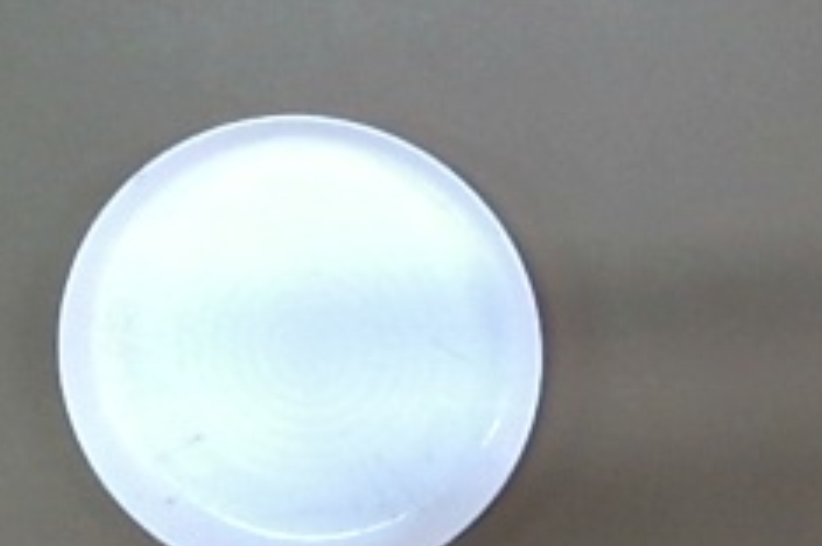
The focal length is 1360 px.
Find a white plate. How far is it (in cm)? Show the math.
Location: (306, 355)
Endpoints: (82, 243), (517, 460)
Apparent span = sqrt((517 - 82)^2 + (460 - 243)^2) = 486 px
Real span: about 18.5 cm
Depth = focal length * real span / apparent span = 1360 * 18.5 / 486 = 51.8 cm
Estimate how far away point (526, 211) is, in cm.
52.7
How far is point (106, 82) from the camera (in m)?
0.516
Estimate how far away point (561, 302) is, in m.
0.533
